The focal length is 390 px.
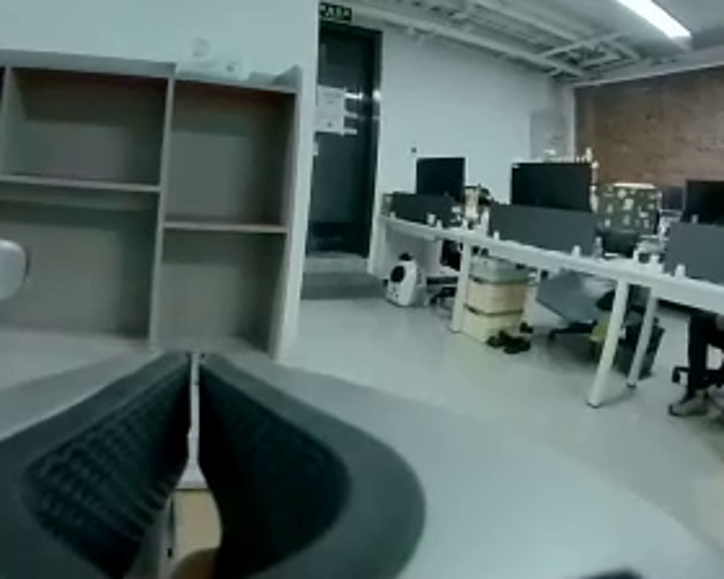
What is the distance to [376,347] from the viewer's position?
112.87 inches

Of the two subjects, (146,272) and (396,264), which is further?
(396,264)

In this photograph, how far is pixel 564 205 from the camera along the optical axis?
97.68 inches

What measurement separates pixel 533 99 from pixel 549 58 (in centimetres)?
54.0

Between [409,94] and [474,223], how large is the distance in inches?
64.36

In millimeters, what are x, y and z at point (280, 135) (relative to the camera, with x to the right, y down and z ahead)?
(-158, -319, 768)

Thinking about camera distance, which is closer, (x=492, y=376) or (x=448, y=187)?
(x=492, y=376)

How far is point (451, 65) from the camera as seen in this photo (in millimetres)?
4029

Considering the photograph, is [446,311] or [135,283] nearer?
[135,283]

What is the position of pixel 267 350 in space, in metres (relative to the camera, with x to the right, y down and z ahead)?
(-0.197, 0.137, 0.861)

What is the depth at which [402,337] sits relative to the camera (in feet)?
10.219

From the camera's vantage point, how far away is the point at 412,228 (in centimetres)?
364.3

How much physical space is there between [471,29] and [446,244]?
226.8 centimetres

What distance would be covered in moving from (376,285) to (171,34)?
345.1 centimetres

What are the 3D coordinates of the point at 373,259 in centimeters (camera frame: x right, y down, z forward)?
(12.1, -29.3, 410.8)

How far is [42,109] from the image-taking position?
1.736ft

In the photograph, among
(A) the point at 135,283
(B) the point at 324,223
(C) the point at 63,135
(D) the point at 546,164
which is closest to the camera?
(C) the point at 63,135

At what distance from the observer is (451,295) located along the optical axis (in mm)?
4201

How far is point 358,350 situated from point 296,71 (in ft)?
7.452

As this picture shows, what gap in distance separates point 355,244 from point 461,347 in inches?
64.51

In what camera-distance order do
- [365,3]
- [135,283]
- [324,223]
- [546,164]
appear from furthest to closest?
[324,223], [365,3], [546,164], [135,283]

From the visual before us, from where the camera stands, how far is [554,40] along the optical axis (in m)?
4.044

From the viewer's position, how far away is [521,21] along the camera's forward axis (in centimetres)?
365.5
